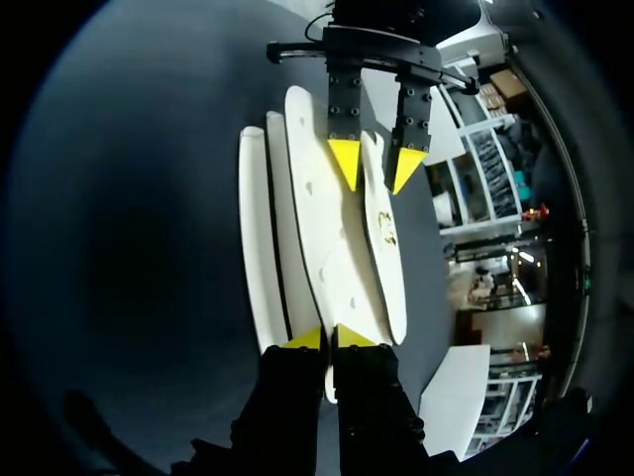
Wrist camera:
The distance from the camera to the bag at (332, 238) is 123 mm.
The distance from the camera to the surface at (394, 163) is 141 mm.
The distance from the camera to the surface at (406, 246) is 341 mm.
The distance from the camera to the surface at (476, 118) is 1880 mm.
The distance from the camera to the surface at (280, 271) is 145 mm.
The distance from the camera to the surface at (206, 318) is 107 mm.
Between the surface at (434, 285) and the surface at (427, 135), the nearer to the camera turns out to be the surface at (427, 135).
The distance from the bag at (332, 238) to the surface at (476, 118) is 3153 mm.
